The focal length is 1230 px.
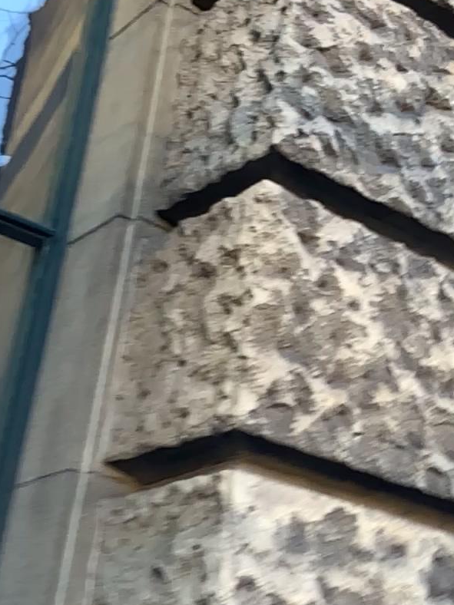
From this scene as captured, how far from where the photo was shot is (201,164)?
228 cm

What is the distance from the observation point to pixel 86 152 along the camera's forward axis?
2587 millimetres

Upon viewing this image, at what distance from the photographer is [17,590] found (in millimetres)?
2173

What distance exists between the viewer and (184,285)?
217 centimetres

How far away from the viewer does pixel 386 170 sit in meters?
2.29

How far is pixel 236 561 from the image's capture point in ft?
6.16

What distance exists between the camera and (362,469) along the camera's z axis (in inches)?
81.5

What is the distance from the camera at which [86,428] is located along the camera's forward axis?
7.25 feet
